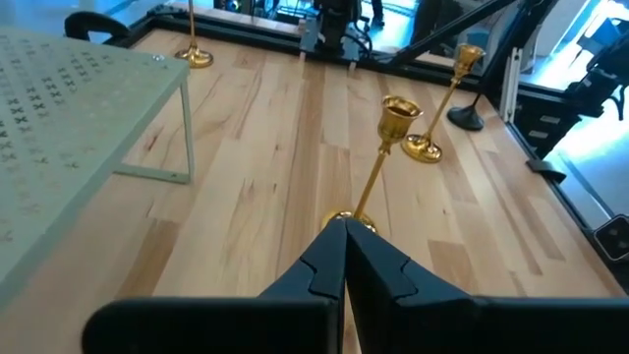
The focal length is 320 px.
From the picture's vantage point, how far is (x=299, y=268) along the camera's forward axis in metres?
0.07

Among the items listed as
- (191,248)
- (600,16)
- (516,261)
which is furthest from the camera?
(600,16)

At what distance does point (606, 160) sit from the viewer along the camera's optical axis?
8.151ft

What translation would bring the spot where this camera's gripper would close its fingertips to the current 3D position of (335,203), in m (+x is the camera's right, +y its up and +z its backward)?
(0.014, -0.010, -0.287)

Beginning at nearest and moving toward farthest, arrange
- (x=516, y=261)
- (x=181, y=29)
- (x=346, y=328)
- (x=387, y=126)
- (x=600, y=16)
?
(x=387, y=126) < (x=346, y=328) < (x=516, y=261) < (x=181, y=29) < (x=600, y=16)

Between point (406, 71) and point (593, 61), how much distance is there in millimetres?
429

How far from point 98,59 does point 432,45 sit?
0.63 meters

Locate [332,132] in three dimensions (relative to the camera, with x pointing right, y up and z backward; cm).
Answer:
(2.6, 7.6, -51.2)

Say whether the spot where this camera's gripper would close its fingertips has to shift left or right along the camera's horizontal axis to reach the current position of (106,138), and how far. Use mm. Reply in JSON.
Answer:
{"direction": "left", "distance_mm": 143}

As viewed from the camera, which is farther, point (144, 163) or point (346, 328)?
point (144, 163)

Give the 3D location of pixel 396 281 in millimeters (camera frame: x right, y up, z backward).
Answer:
(16, -20, -64)

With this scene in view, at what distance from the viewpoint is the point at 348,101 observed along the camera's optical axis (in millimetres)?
597

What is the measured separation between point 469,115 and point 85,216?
62.3 cm

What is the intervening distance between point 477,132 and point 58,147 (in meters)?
0.62

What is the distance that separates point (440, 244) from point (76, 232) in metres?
0.39

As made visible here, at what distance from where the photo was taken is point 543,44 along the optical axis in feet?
11.35

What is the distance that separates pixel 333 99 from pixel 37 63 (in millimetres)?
430

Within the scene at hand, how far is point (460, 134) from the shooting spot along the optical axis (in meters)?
0.58

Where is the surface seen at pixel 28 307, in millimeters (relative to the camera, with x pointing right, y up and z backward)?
(-229, -101, -250)

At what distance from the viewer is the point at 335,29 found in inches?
26.06

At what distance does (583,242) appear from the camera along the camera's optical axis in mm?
426

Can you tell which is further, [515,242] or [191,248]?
[515,242]

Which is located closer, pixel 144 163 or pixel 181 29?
pixel 144 163

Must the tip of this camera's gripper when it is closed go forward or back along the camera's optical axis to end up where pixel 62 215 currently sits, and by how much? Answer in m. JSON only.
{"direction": "forward", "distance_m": 0.047}

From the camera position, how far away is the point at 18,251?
0.14m

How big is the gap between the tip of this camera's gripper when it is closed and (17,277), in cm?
14.3

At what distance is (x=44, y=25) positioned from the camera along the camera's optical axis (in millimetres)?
2340
